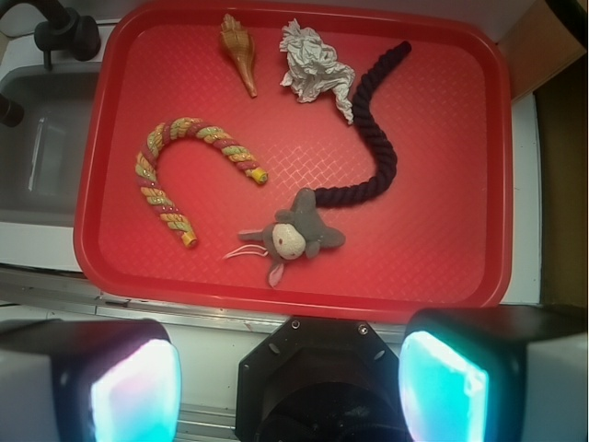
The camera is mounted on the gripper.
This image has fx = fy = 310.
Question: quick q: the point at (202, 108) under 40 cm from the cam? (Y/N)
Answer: Y

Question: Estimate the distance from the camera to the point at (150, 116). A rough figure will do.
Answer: roughly 27 cm

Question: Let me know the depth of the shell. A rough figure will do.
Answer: roughly 26 cm

